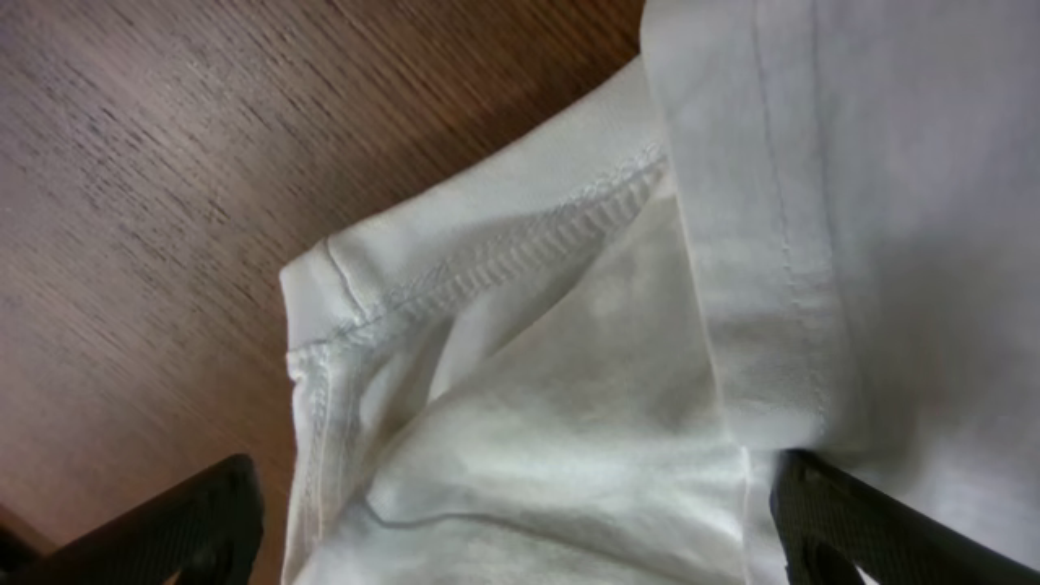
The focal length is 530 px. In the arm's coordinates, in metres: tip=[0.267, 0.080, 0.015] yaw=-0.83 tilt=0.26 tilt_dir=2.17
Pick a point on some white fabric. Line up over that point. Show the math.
White fabric: at (717, 283)
Where the gripper would land: (531, 441)
Error right in the image ~ 0.030 m
Error up in the image ~ 0.036 m
Image right, in the arm's axes = (cos(yaw), sin(yaw)) = (cos(-0.83), sin(-0.83)) = (0.675, -0.738)
Image up, in the arm's axes = (-sin(yaw), cos(yaw)) = (0.738, 0.675)
Move = error right * image right + error up * image up = 0.030 * (0.675, -0.738) + 0.036 * (0.738, 0.675) = (0.047, 0.002) m
Goal = tip + move = (0.267, 0.080) + (0.047, 0.002) = (0.314, 0.082) m
Length of the move = sqrt(0.047**2 + 0.002**2) = 0.047 m
Lined up before the move (within 0.02 m)? 0.047 >= 0.02, so no
